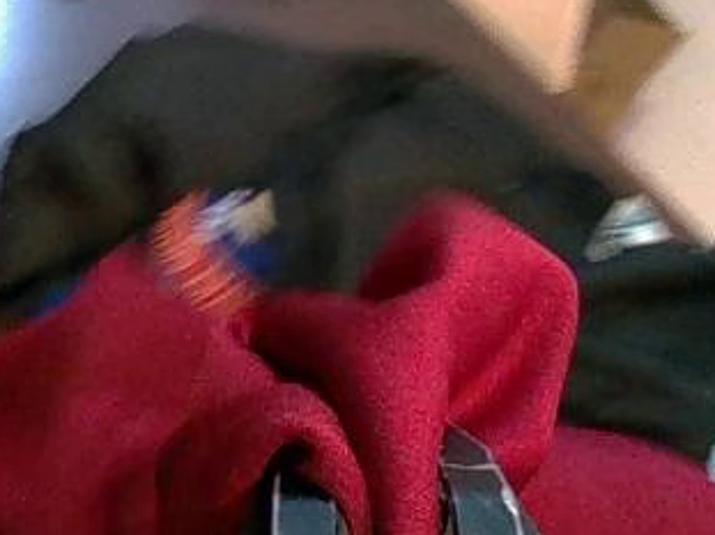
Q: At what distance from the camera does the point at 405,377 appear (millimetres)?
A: 92 millimetres
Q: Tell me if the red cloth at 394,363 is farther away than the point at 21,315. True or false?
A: false
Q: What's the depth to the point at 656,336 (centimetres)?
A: 30.1 centimetres
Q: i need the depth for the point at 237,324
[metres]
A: 0.131 metres
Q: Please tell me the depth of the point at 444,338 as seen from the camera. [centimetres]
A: 10.1 centimetres
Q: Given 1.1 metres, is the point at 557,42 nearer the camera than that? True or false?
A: true
